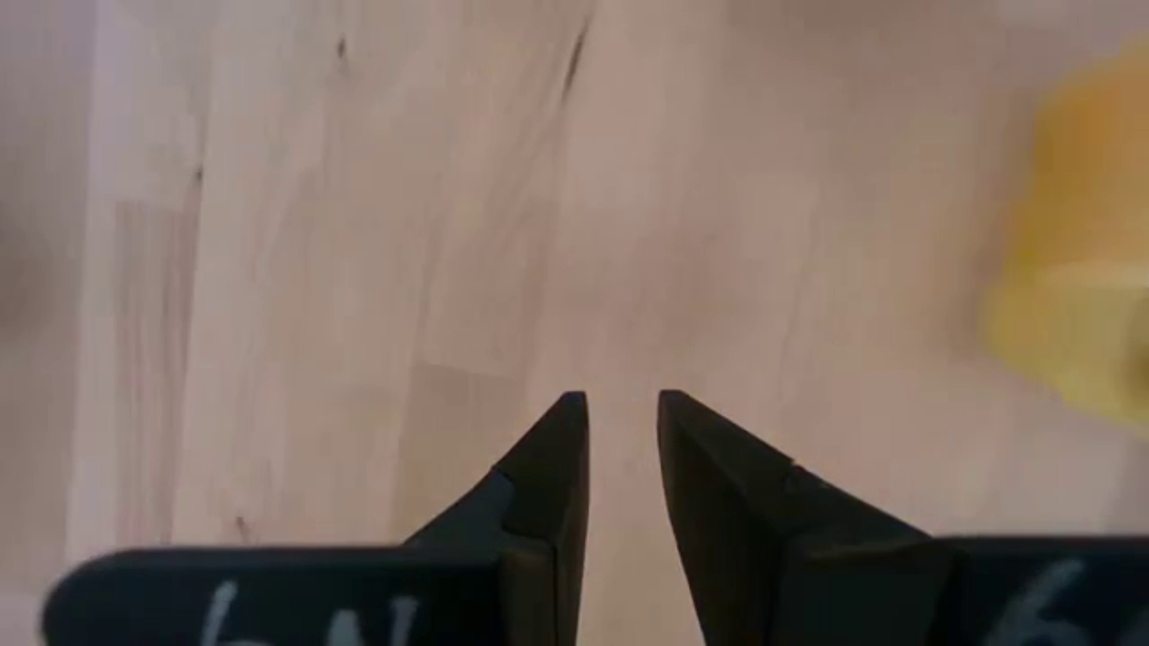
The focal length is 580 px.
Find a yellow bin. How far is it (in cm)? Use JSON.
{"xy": [1067, 307], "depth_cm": 21.3}
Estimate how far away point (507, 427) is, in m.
0.235
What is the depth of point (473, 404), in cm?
23.5
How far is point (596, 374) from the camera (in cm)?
23.0
